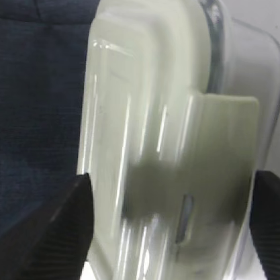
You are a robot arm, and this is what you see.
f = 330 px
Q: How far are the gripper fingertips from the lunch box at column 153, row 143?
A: 2 cm away.
